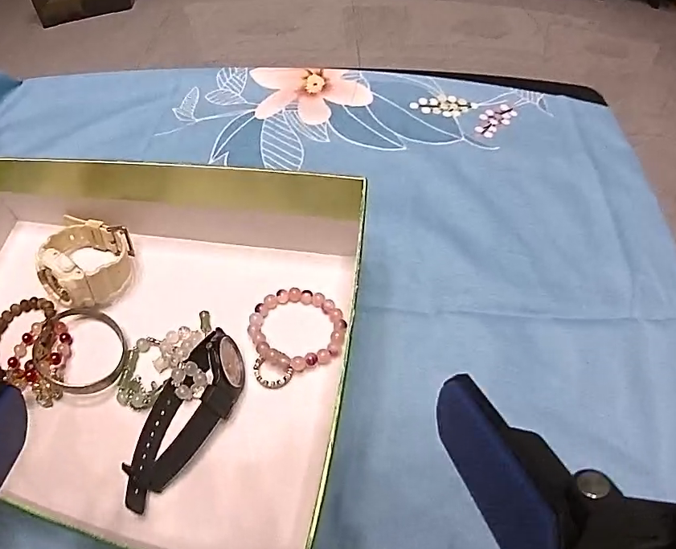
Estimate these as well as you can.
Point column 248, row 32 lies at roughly 133 centimeters from the camera.
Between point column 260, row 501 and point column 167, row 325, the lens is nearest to point column 260, row 501.
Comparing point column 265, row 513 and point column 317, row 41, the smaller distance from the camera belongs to point column 265, row 513.
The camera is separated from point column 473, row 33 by 136 centimeters.
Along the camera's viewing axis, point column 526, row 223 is 35 centimeters out.
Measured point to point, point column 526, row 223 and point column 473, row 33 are 126 centimeters apart.
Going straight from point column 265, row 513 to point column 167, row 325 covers 13 centimeters.
